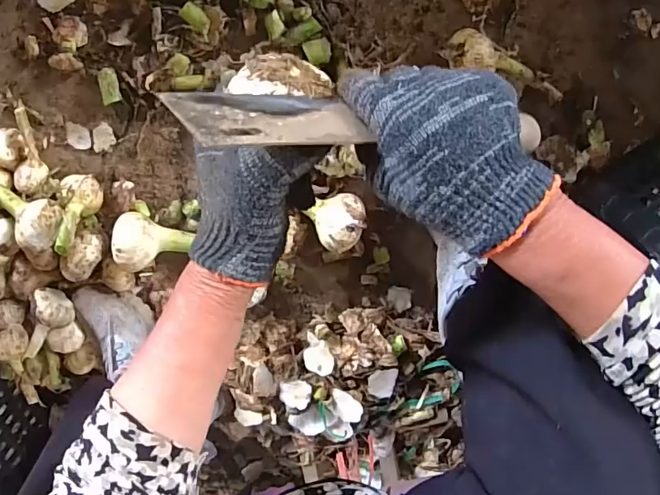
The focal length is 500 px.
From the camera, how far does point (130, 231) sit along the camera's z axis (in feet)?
1.597

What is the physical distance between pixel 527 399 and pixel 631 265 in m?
0.095

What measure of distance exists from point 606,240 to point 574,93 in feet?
0.979

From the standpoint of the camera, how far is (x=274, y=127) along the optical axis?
21.1cm

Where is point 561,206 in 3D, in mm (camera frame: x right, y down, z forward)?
(119, -21, 234)

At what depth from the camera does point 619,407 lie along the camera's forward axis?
22.8 centimetres

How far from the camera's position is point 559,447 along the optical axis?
0.722 ft

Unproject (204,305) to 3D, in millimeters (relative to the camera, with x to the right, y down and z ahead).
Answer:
(-69, 32, 269)

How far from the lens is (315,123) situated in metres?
0.225

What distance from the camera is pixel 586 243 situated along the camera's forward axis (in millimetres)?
227

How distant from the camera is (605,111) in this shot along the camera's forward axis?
465 mm

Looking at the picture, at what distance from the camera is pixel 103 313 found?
1.782 feet

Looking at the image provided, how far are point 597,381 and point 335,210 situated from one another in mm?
286

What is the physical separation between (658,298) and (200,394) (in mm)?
268

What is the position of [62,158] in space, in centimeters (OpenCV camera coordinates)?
(-30.3, -10.5, 50.8)

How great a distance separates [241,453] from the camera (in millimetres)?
694
